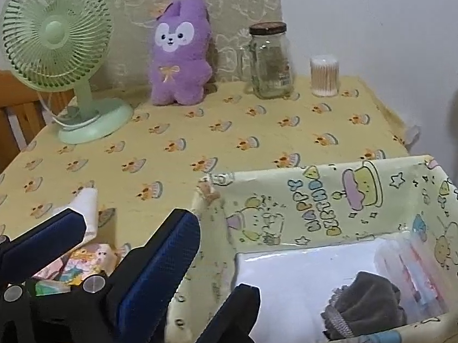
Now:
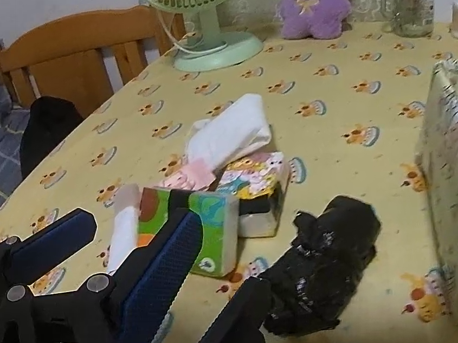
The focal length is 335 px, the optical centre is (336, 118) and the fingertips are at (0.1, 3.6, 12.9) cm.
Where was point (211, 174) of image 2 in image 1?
[60, 261]
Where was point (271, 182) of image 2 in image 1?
[96, 271]
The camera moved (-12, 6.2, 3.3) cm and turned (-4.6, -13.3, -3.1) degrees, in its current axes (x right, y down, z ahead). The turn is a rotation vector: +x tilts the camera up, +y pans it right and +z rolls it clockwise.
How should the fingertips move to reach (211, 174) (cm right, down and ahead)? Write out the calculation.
In image 1: (60, 261)
Lens distortion: too large to triangulate
Depth ≈ 26.1 cm
Right of the camera ≈ -10.4 cm
Down from the camera ≈ 4.7 cm
From the fingertips = (right, down, depth) − fingertips = (-10.4, 4.7, 26.1) − (0.1, 3.6, 12.9) = (-10.5, 1.1, 13.2) cm
Between the fingers? no
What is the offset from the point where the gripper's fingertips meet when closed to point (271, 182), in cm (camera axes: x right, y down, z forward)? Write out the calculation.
In image 1: (96, 271)
Lens distortion: too large to triangulate
Depth ≈ 24.6 cm
Right of the camera ≈ -4.9 cm
Down from the camera ≈ 4.8 cm
From the fingertips = (right, down, depth) − fingertips = (-4.9, 4.8, 24.6) − (0.1, 3.6, 12.9) = (-5.0, 1.2, 11.7) cm
Between the fingers? no
